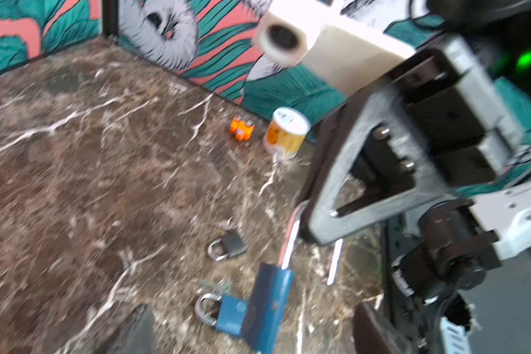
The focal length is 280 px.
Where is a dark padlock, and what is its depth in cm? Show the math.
Pixel: (232, 244)
Edge pixels: (209, 255), (241, 239)
Size in the image = sqrt((241 - 209)**2 + (255 - 239)**2) = 36 px
Physical size ~ 4.8 cm
Distance = focal length * physical size / size in the image = 280 * 4.8 / 36 = 37.3 cm
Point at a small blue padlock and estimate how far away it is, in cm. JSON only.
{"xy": [226, 323], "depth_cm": 31.5}
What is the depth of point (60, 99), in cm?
48.5
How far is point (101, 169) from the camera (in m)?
0.416
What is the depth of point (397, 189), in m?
0.152
